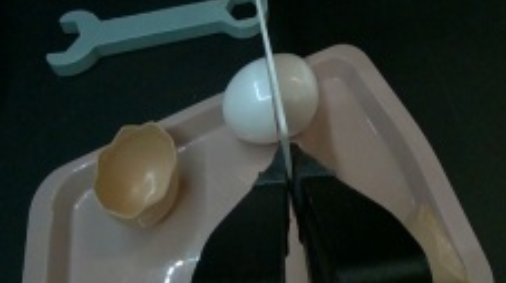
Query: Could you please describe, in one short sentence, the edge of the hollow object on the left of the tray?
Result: Its rim is wavy and jagged, like a broken eggshell.
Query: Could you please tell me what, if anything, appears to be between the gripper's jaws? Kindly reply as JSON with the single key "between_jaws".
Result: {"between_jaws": "a thin, pale strip"}
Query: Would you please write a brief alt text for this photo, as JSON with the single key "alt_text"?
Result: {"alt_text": "A black gripper with a thin pale strip extending from it over a pink tray holding a white egg-shaped object and a tan shell-like cup, with a grey-blue wrench nearby on a dark surface."}
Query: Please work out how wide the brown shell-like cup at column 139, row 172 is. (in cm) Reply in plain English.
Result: Just about 4.2 cm.
